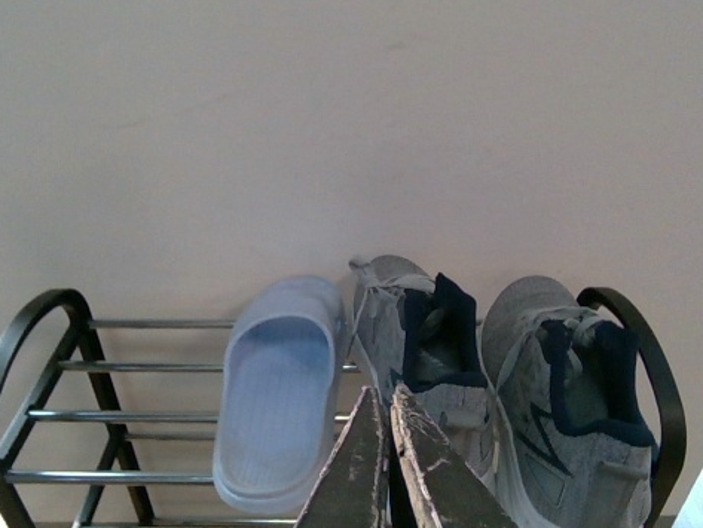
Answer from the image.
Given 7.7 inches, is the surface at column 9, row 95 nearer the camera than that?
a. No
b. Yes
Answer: a.
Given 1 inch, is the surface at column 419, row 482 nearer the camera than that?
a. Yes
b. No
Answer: b.
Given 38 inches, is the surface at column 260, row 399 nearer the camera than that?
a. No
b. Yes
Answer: b.
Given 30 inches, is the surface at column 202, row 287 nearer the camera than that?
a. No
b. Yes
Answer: b.
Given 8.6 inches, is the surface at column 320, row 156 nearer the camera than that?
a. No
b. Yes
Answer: a.
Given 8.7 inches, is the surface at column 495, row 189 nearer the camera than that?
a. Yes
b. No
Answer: b.
